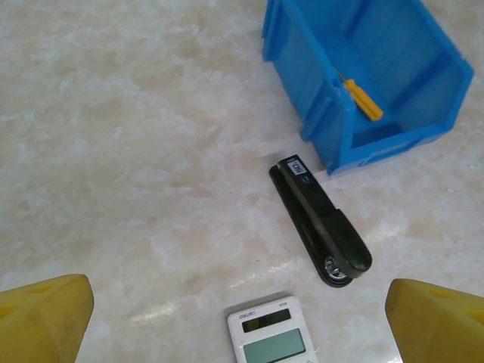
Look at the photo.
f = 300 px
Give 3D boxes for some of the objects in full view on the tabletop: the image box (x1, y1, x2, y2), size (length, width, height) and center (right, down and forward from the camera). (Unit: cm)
- black stapler: [269, 155, 372, 287], [15.4, 3.7, 6.4], [8.1, 4.0, 32.7] cm

